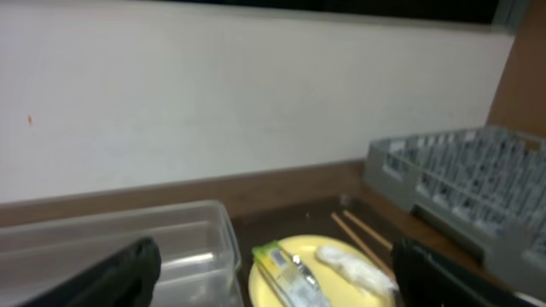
measured fingertip distance to the plate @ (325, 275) ... 14 inches.
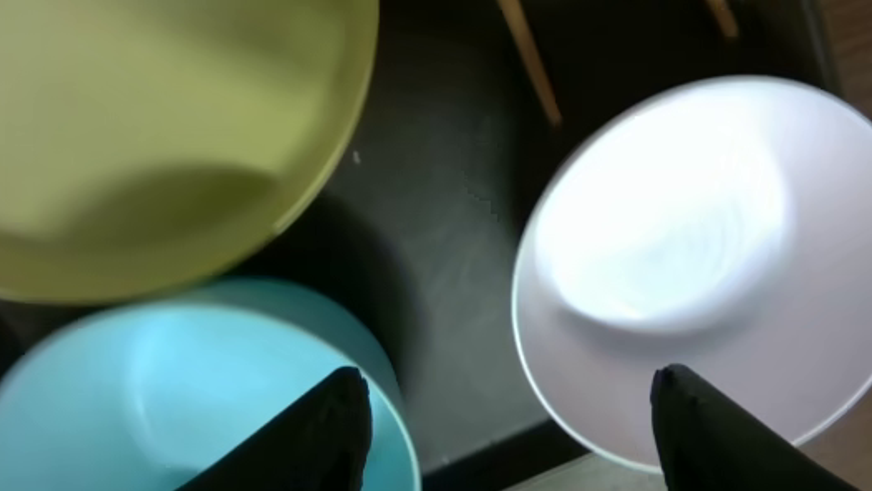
measured fingertip distance to the light blue bowl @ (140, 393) ... 6 inches.
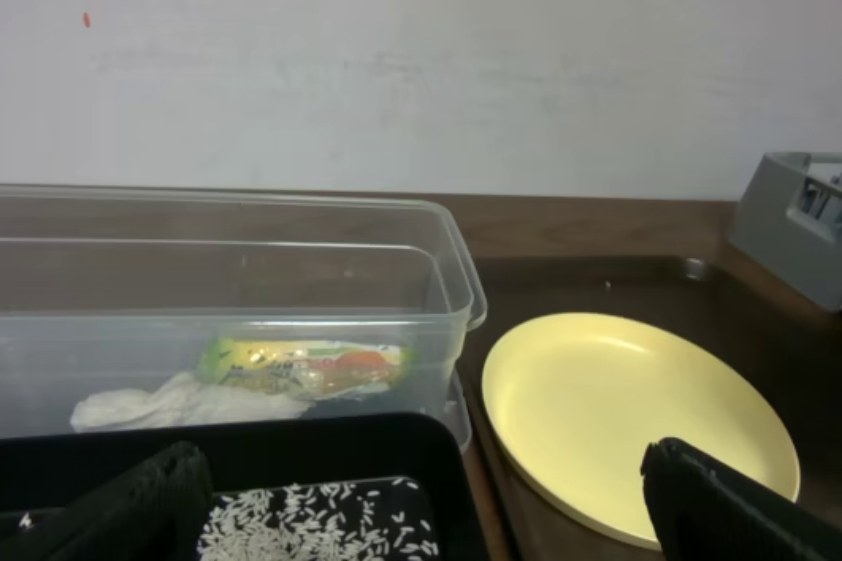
measured fingertip distance to the yellow plate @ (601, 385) ... 11 inches.
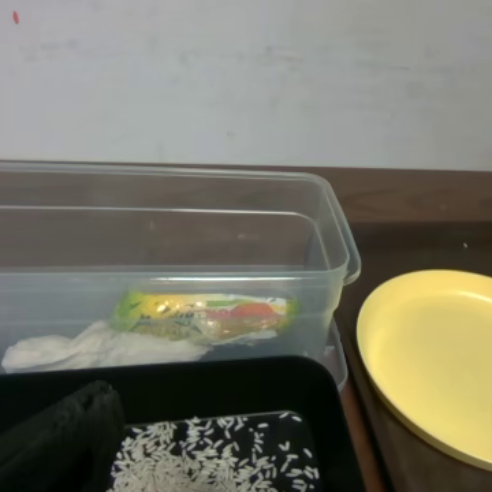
measured fingertip distance to the snack wrapper ... 9 inches.
